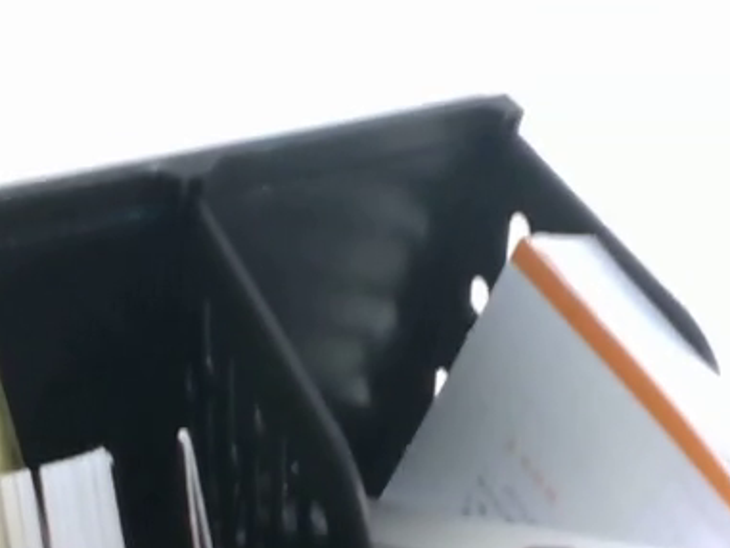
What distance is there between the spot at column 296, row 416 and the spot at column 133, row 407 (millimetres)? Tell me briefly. roughly 65mm
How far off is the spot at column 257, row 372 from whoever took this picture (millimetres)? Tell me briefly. The camera is 226mm from the spot at column 257, row 372.
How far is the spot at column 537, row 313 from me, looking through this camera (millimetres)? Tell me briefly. Somewhere near 247mm.
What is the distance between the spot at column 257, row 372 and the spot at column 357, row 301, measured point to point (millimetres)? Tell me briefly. About 73mm apart.
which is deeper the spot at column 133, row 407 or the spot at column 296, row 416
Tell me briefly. The spot at column 133, row 407 sits farther back.
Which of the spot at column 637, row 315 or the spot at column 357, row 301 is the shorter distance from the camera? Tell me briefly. The spot at column 637, row 315 is nearer.
